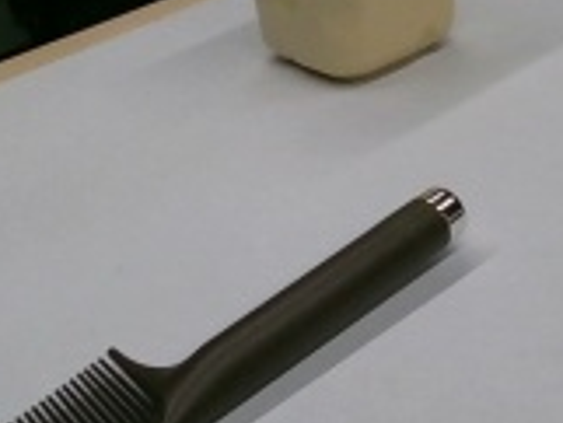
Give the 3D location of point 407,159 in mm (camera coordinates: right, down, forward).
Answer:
(51, -21, 308)

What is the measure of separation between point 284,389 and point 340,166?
12.4 centimetres

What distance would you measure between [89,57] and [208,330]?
277 mm

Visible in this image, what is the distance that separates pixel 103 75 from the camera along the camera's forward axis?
0.435 metres

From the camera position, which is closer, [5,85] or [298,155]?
[298,155]

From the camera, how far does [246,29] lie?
464 millimetres

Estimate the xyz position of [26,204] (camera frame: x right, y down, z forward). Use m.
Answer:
(-0.108, -0.003, 0.319)

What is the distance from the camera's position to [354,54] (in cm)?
36.0

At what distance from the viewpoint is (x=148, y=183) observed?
0.320 metres

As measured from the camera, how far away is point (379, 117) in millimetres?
342

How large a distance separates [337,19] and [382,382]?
0.649 ft

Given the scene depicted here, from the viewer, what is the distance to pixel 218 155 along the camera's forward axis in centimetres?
33.4

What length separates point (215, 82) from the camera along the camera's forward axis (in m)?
0.402

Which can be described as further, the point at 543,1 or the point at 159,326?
the point at 543,1

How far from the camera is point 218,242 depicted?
276mm

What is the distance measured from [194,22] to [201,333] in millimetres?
298

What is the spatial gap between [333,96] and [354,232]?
116 millimetres

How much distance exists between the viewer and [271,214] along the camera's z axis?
0.940ft

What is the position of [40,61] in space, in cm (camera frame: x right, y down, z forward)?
(-16.8, -10.4, 53.1)

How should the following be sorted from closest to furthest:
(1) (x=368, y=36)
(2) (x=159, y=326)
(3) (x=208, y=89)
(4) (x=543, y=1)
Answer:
1. (2) (x=159, y=326)
2. (1) (x=368, y=36)
3. (3) (x=208, y=89)
4. (4) (x=543, y=1)

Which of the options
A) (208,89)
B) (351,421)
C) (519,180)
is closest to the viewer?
(351,421)

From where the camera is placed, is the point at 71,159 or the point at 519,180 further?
the point at 71,159

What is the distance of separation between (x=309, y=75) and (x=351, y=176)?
10.7cm
